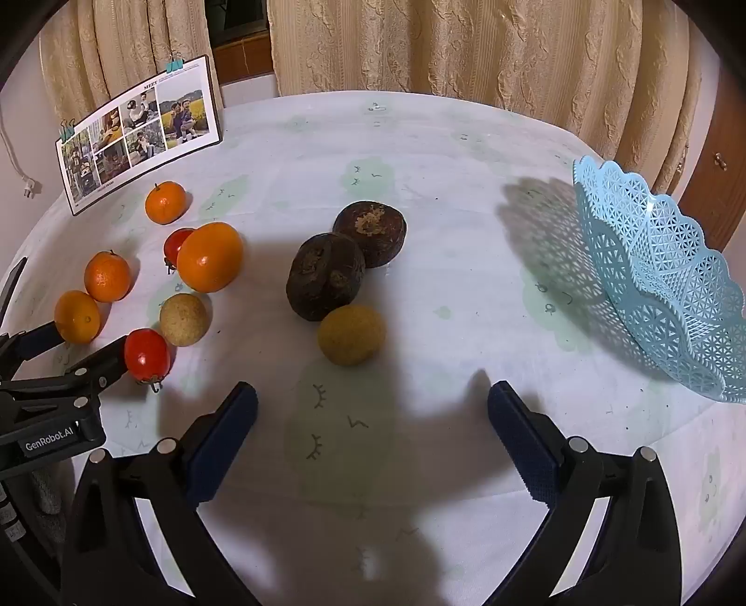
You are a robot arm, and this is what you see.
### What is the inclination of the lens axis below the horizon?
54°

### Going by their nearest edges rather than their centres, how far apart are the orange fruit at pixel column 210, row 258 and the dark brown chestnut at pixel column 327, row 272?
37 mm

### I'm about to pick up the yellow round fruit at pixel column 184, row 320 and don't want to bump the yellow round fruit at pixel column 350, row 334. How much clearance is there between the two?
61 mm

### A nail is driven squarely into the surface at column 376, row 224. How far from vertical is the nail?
15°

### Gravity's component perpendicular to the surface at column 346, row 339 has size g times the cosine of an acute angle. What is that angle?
30°

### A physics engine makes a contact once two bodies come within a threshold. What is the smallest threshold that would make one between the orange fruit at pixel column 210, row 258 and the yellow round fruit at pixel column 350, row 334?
65 mm

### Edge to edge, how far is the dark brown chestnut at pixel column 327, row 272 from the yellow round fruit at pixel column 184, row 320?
45 mm

